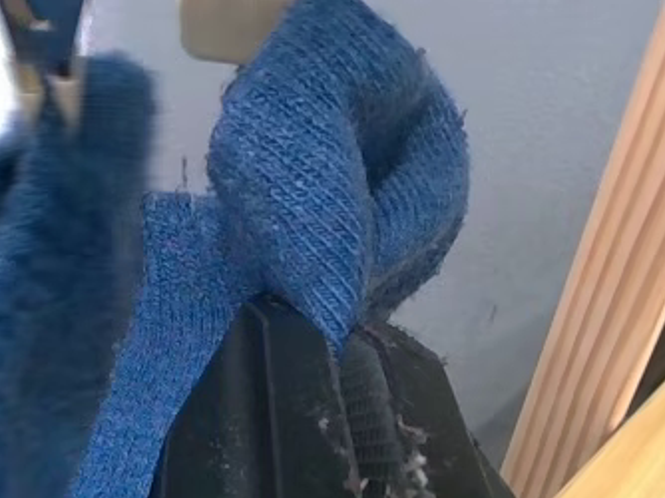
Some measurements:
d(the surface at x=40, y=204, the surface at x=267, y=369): 4.4 cm.
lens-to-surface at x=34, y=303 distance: 9.4 cm.
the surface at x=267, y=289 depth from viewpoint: 9.0 cm.
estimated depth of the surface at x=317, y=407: 6.8 cm.
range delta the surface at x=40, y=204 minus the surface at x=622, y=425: -26.7 cm.
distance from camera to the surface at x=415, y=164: 11.0 cm.
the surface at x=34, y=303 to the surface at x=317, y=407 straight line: 4.5 cm.
